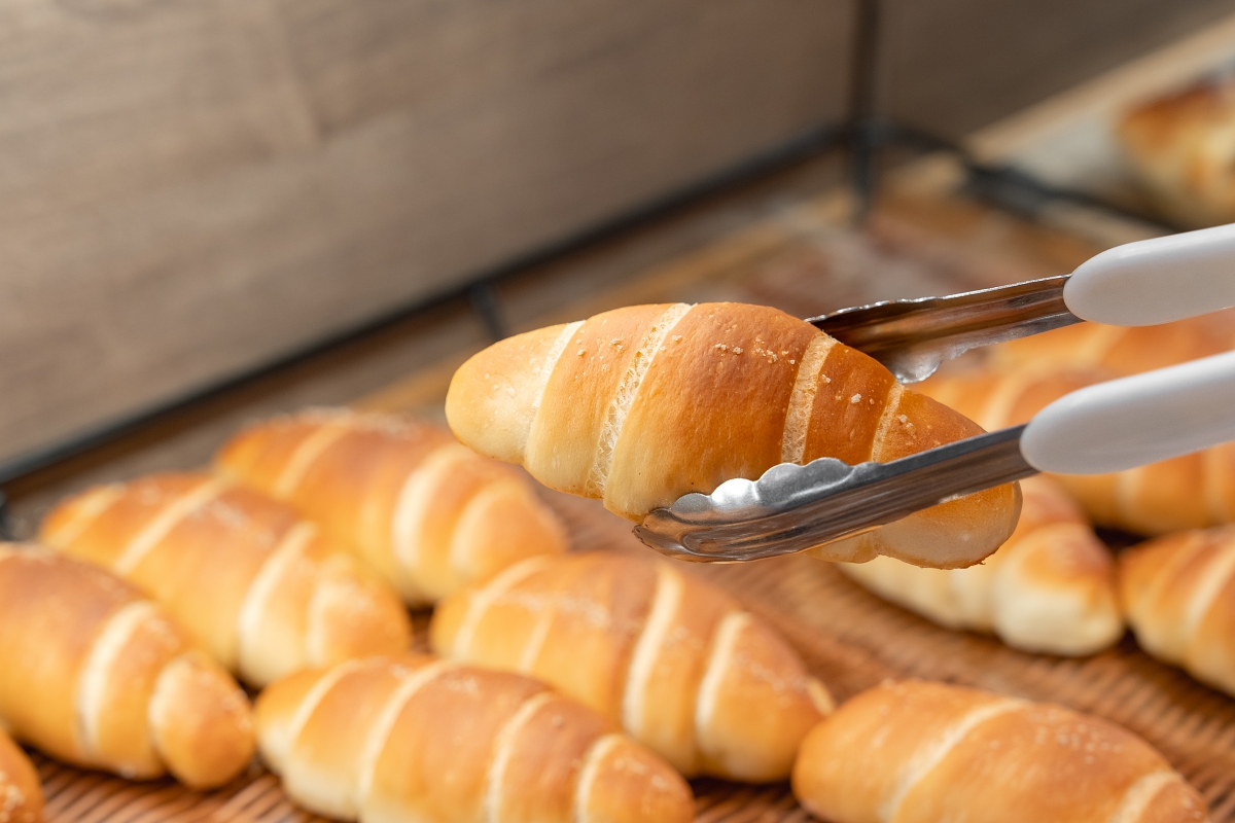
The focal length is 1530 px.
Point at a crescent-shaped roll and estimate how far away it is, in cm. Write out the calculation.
Position in the image: (712, 417)
Edges: (456, 372), (1014, 487)
Span in pixels = sqrt((1014 - 456)^2 + (487 - 372)^2) = 570 px
Real span ≈ 12.0 cm
Depth = focal length * real span / span in pixels = 1530 * 12.0 / 570 = 32.2 cm
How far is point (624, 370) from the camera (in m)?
0.324
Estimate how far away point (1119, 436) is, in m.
0.263
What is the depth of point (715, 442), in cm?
31.8
